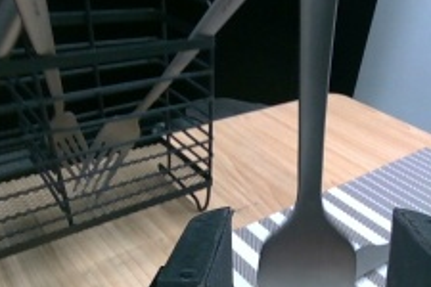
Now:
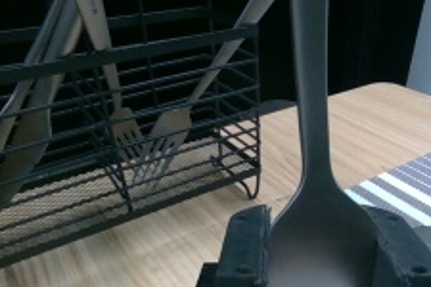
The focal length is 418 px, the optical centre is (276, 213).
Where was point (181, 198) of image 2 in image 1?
[126, 211]
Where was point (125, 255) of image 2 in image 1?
[63, 271]
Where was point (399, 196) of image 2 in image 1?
[348, 212]
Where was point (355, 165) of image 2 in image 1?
hidden
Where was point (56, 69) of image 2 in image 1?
out of view
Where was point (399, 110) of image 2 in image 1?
[348, 123]
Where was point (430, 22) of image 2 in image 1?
[376, 34]
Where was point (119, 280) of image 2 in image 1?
out of view
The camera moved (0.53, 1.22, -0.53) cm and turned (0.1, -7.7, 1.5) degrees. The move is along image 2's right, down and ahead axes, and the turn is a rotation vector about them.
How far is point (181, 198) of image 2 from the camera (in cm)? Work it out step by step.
Match in image 1: (126, 211)
Lens distortion: small
Corrected for the turn = (126, 211) rotated by (-0.1, 7.7, -1.5) degrees = (187, 215)
Shift in y = 215 - 198 = 17 px
Pixels from centre = 215 - 213 = 2 px
Depth = (focal length × move down - pixels from centre × move ahead) / shift = (418 × 1.22 - 2 × (-0.53)) / 17 = (509.96 - (-1.06)) / 17 = 511.02 / 17 = 30.1 cm
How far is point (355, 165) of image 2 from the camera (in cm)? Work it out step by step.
Match in image 1: hidden, so can't triangulate
Depth by eye ≈ 37.9 cm
